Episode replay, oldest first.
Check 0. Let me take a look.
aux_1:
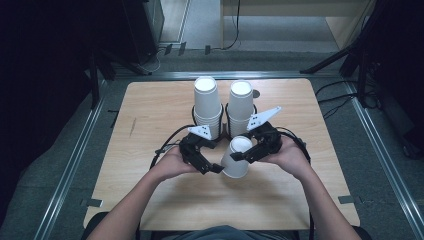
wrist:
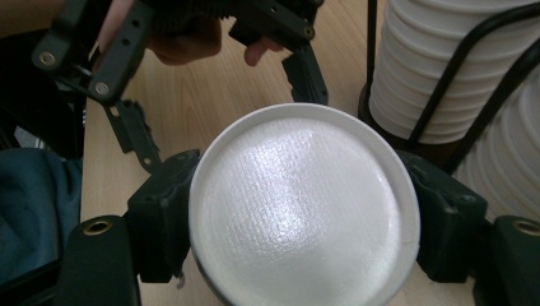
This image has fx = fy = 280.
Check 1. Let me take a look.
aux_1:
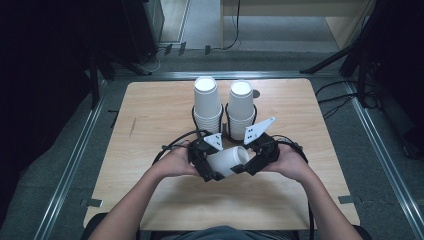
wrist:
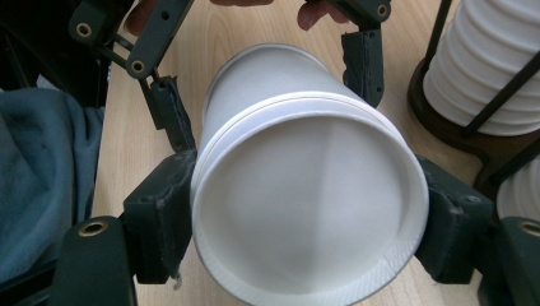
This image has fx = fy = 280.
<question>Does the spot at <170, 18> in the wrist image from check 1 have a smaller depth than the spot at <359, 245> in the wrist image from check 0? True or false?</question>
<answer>false</answer>
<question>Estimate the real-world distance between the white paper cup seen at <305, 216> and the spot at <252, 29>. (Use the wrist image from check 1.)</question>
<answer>27.9 cm</answer>
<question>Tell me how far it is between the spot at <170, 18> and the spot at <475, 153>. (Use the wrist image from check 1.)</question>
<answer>21.6 cm</answer>
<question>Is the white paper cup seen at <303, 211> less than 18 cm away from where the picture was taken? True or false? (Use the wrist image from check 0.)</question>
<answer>true</answer>
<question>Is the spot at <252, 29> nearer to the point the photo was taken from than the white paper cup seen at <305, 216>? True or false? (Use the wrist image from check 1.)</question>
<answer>false</answer>
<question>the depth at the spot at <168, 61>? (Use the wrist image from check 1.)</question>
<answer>30.1 cm</answer>
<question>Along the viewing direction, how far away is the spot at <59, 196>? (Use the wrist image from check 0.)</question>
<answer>27.0 cm</answer>
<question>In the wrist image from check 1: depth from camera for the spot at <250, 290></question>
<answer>7.7 cm</answer>
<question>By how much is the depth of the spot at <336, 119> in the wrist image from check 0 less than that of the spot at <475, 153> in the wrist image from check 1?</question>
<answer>11.4 cm</answer>
